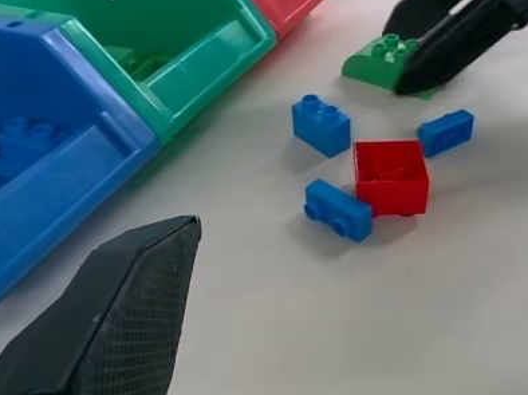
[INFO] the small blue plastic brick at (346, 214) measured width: 16 mm
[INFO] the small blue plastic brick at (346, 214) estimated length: 33 mm
